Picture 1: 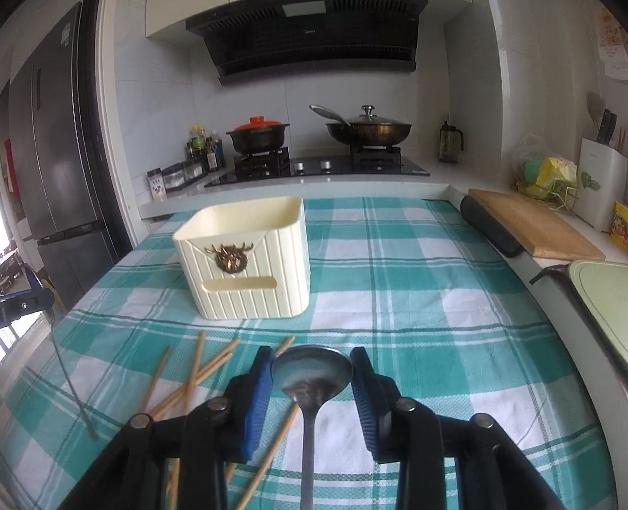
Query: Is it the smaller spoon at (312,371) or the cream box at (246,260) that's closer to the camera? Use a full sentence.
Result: Between the smaller spoon at (312,371) and the cream box at (246,260), the lens is nearest to the smaller spoon.
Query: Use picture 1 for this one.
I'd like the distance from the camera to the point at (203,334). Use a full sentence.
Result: The distance between the lens and the point at (203,334) is 314 mm.
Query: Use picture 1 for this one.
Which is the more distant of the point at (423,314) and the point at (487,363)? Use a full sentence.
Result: Of the point at (423,314) and the point at (487,363), the camera is farther from the point at (423,314).
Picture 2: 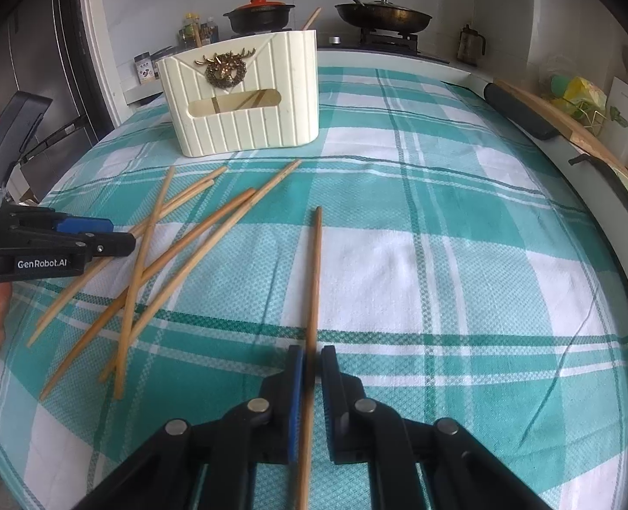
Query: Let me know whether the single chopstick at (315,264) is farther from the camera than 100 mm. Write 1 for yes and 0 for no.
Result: 1
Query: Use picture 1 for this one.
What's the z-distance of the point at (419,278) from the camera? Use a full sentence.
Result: In camera coordinates, the point at (419,278) has a depth of 394 mm.
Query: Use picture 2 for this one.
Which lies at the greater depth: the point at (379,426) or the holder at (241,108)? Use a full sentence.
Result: Between the point at (379,426) and the holder at (241,108), the object deeper in the scene is the holder at (241,108).
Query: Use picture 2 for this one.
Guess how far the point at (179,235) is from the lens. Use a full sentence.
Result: The camera depth at the point at (179,235) is 186 mm.
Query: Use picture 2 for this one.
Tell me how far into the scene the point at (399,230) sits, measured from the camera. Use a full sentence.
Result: The distance from the camera to the point at (399,230) is 180 mm.
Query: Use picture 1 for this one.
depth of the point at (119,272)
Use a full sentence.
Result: The camera is separated from the point at (119,272) by 509 mm.
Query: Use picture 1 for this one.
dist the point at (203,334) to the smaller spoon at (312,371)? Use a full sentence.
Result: As the crow flies, the point at (203,334) to the smaller spoon at (312,371) is 258 mm.
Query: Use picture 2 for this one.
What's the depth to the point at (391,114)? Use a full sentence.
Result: By my estimate, the point at (391,114) is 334 mm from the camera.
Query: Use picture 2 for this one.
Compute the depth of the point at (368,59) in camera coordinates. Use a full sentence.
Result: In camera coordinates, the point at (368,59) has a depth of 533 mm.
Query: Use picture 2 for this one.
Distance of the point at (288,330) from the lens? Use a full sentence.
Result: The point at (288,330) sits 135 mm from the camera.
